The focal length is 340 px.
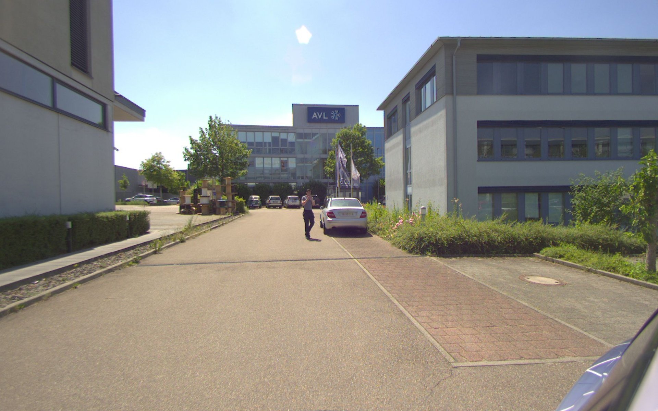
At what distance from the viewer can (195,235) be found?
13411 mm

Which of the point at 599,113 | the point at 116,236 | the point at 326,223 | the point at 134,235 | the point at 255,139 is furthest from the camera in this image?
the point at 255,139

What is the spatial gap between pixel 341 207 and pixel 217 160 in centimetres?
2762

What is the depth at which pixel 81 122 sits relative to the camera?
10.8 meters

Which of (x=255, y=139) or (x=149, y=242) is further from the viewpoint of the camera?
(x=255, y=139)

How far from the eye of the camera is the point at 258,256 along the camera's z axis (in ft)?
28.1

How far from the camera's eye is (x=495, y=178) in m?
17.0

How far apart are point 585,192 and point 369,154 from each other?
3136cm

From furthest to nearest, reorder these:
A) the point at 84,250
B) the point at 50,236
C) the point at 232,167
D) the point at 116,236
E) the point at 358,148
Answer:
1. the point at 358,148
2. the point at 232,167
3. the point at 116,236
4. the point at 84,250
5. the point at 50,236

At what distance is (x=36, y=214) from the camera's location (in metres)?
7.92

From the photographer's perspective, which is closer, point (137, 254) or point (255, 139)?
point (137, 254)

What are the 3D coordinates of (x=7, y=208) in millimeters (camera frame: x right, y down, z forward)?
(-7335, 157, 7868)

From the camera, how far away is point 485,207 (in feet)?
56.3

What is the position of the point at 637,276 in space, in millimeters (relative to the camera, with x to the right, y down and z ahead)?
(5725, 1313, 6218)

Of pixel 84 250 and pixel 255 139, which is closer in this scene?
pixel 84 250

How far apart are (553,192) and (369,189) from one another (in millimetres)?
34916

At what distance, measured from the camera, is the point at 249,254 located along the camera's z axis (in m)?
8.77

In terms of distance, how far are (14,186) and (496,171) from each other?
1823 cm

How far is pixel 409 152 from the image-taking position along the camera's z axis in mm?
24304

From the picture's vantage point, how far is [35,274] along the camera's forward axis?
5.72 metres

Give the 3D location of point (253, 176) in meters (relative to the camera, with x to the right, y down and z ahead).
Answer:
(-10.37, -3.50, 49.26)

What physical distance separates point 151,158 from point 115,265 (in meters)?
41.6

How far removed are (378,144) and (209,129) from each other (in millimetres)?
24870
